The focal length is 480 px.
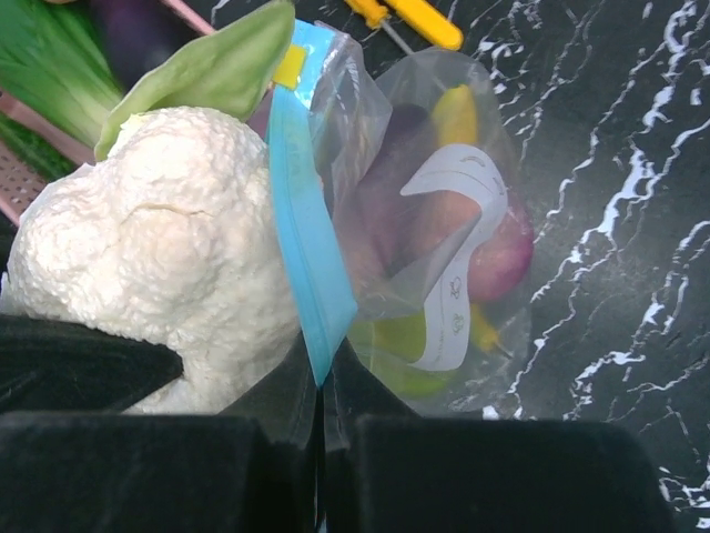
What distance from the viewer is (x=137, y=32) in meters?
0.341

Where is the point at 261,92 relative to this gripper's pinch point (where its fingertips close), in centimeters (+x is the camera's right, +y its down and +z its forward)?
(-1.9, -7.6, 0.3)

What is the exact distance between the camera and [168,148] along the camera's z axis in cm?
11.6

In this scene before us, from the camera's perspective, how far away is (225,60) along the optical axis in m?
0.141

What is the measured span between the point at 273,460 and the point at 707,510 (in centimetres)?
43.5

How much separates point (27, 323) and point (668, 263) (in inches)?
15.20

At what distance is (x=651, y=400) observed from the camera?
0.358 metres

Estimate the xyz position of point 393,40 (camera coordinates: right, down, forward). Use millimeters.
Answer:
(29, -176, 378)

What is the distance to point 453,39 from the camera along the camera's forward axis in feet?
1.174

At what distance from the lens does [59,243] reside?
0.112m

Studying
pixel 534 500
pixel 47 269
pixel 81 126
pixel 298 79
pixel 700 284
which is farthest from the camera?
pixel 81 126

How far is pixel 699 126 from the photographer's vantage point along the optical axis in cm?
34.4

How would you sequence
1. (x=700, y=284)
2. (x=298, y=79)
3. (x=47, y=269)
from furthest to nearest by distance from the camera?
(x=700, y=284) > (x=298, y=79) > (x=47, y=269)

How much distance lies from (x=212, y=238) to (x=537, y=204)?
30.4cm

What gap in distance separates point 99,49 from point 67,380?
35.9 centimetres

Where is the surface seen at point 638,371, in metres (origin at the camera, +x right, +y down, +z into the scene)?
(0.206, 0.076, 0.359)

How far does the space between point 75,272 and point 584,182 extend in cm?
34.6

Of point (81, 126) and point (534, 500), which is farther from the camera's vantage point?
point (81, 126)

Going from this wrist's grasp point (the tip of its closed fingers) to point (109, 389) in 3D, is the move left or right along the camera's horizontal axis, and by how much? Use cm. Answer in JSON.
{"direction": "left", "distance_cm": 5.4}

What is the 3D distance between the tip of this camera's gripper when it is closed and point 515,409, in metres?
0.279

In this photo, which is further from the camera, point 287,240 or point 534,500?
point 287,240

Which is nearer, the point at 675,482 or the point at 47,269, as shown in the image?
the point at 47,269

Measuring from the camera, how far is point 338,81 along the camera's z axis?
0.164m

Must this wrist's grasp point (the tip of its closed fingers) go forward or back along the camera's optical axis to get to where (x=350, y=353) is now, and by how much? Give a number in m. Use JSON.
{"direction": "back", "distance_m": 0.032}

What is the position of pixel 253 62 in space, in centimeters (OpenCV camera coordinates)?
(-3.1, -6.1, 14.4)

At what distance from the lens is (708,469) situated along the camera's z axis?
0.354m

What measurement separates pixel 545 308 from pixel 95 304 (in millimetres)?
328
